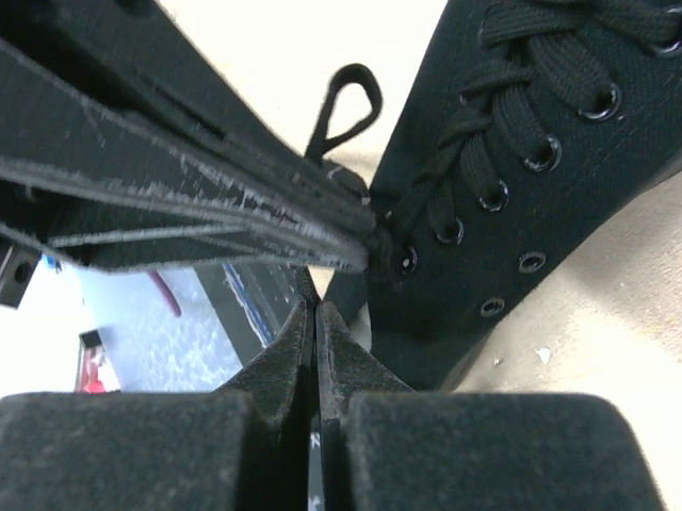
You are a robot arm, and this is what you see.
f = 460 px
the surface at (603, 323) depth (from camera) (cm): 16.0
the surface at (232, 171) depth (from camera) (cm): 9.5
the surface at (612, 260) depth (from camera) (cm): 15.4
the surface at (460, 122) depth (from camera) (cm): 13.1
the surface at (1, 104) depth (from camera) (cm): 6.5
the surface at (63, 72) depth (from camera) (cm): 7.7
